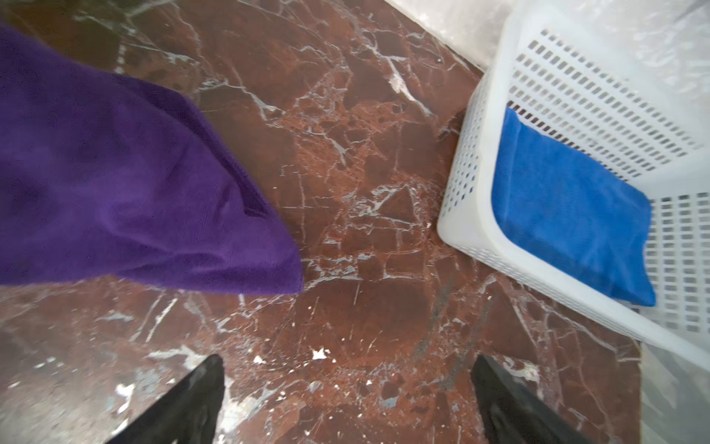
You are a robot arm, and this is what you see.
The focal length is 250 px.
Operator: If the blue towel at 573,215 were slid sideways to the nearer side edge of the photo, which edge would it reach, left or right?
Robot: right
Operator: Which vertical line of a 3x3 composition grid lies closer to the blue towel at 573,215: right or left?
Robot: right
